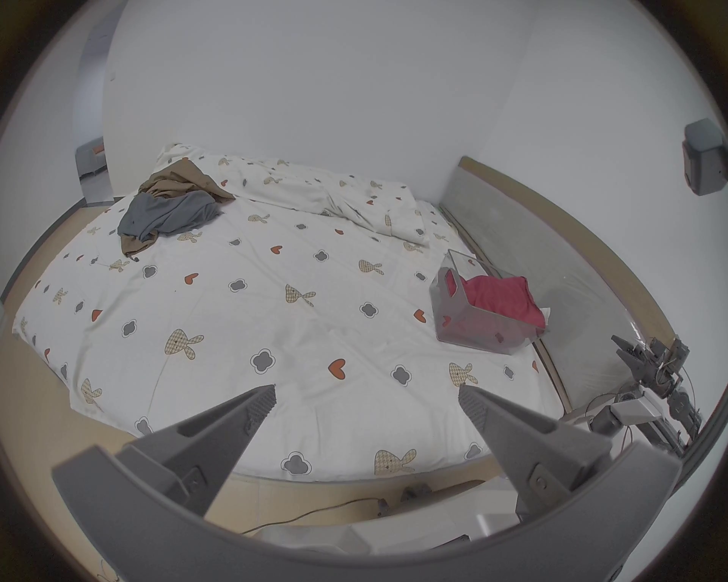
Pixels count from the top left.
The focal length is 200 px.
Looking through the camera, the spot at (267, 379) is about 31.5 cm away.
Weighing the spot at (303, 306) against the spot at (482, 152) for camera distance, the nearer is the spot at (303, 306).
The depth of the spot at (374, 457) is 27.0 cm.
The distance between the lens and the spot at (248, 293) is 43.3 cm.
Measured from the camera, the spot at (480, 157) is 110.7 cm away.
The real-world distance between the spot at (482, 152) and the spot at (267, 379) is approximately 171.6 cm.
